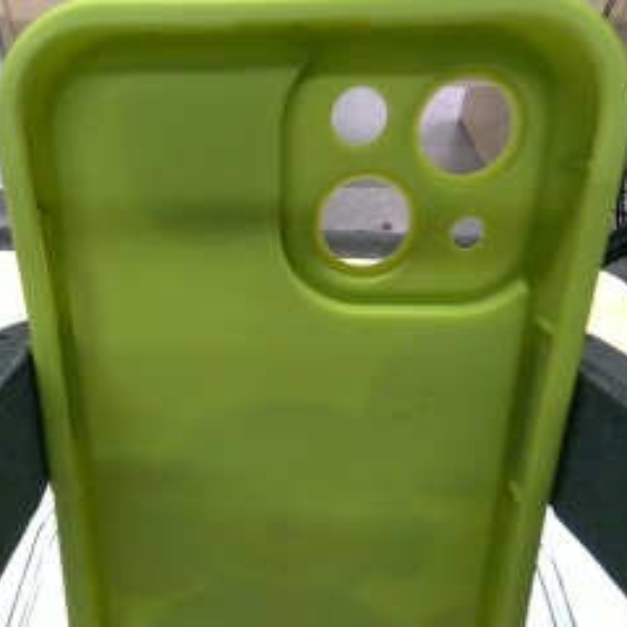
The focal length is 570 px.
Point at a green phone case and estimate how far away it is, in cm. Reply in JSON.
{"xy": [309, 393], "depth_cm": 8.3}
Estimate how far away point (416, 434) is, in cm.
8.4
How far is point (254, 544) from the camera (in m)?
0.092
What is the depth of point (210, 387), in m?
0.084
